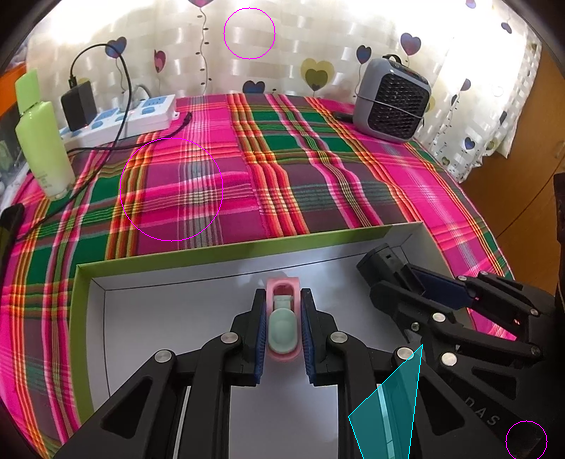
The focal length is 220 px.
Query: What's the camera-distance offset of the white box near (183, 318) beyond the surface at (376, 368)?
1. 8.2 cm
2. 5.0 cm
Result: 2. 5.0 cm
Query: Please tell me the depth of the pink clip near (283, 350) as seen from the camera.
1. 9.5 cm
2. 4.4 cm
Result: 1. 9.5 cm
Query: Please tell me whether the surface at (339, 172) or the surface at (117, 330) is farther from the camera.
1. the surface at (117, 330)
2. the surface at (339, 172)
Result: 2. the surface at (339, 172)
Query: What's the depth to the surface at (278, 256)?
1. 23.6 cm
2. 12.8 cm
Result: 2. 12.8 cm
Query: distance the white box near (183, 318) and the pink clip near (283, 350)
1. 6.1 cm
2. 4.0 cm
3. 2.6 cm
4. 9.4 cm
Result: 1. 6.1 cm
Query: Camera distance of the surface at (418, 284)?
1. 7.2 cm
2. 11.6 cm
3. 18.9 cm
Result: 2. 11.6 cm
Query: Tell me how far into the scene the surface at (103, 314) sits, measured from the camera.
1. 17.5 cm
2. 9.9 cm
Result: 2. 9.9 cm
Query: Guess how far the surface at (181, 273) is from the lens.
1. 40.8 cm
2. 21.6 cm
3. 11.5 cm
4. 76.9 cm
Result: 3. 11.5 cm
